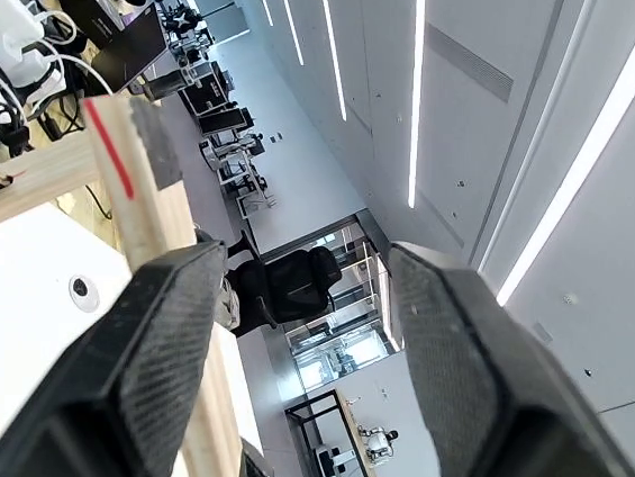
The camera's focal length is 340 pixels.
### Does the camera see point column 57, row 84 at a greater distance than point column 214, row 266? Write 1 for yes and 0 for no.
1

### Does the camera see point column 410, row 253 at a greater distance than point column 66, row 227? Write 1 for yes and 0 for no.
0

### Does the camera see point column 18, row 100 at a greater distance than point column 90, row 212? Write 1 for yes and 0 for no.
0

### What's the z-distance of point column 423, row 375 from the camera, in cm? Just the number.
7.9

